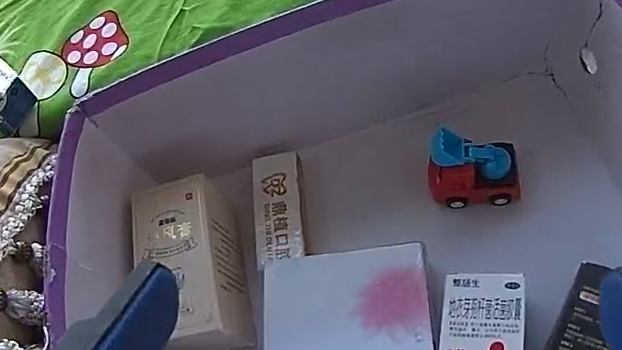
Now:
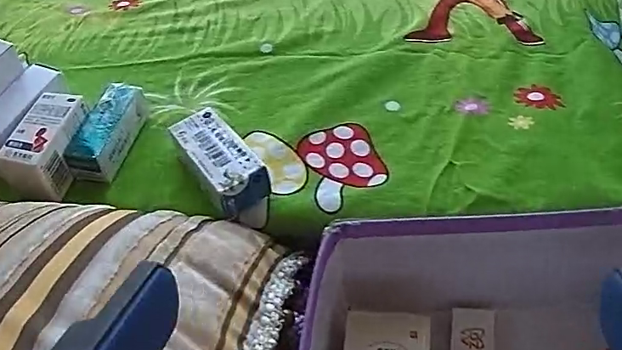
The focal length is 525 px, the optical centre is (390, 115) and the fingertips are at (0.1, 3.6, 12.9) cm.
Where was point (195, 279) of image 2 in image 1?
out of view
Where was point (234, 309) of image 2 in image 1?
out of view
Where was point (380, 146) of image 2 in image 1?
[125, 21]
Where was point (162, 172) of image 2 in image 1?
out of view
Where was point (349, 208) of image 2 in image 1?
[93, 87]
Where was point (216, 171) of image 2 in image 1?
out of view
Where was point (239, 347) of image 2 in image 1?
out of view
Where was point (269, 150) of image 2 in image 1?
[40, 65]
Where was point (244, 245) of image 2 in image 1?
[9, 151]
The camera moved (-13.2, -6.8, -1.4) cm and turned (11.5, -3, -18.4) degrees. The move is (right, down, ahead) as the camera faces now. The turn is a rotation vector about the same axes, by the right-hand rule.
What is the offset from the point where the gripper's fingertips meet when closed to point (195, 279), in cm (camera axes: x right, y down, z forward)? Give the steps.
Same point in image 1: out of view, so can't triangulate
Estimated depth ≈ 21.7 cm
Right of the camera ≈ -8.8 cm
Down from the camera ≈ 7.5 cm
Offset = (right, down, depth) - fingertips = (-8.8, 7.5, 21.7) - (0.1, 3.6, 12.9) = (-8.9, 3.9, 8.8) cm
Between the fingers? no
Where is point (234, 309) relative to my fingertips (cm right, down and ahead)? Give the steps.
Same point in image 1: out of view, so can't triangulate
Estimated depth ≈ 22.1 cm
Right of the camera ≈ -7.2 cm
Down from the camera ≈ 8.9 cm
Offset = (right, down, depth) - fingertips = (-7.2, 8.9, 22.1) - (0.1, 3.6, 12.9) = (-7.3, 5.3, 9.2) cm
Between the fingers? no
